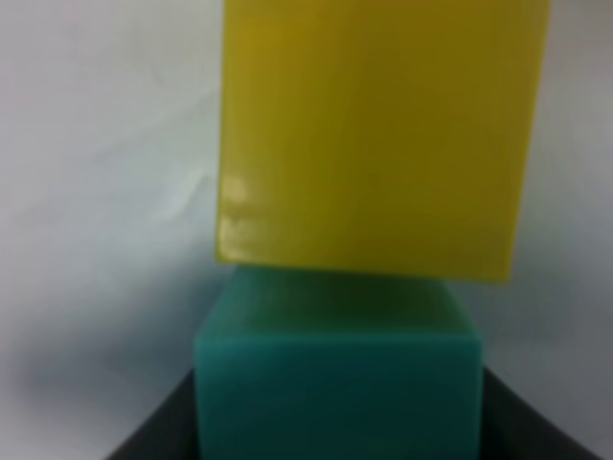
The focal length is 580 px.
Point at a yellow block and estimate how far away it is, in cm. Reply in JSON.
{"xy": [377, 117], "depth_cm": 8.7}
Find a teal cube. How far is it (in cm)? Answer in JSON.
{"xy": [322, 366], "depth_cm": 8.6}
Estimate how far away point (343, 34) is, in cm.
8.5
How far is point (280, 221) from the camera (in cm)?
9.0
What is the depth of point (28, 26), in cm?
10.7
